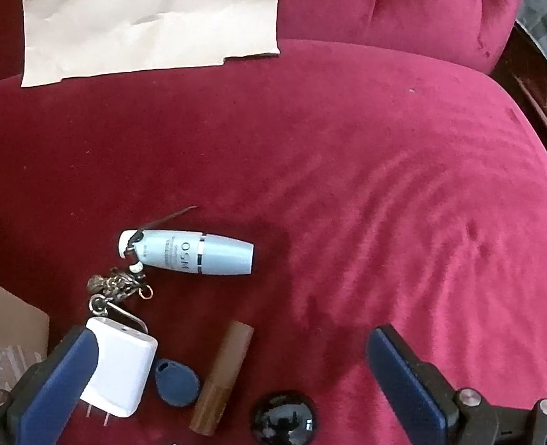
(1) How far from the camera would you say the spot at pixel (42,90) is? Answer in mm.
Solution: 281 millimeters
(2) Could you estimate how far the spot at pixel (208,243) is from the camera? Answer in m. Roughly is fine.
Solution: 0.20 meters
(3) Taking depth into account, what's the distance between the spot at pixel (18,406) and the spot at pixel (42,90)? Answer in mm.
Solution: 361 millimeters
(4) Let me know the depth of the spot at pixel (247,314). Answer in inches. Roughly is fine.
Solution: 8 inches
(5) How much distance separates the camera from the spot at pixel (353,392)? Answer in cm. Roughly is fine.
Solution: 19 centimeters
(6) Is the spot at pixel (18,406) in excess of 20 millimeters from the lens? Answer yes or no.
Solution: yes
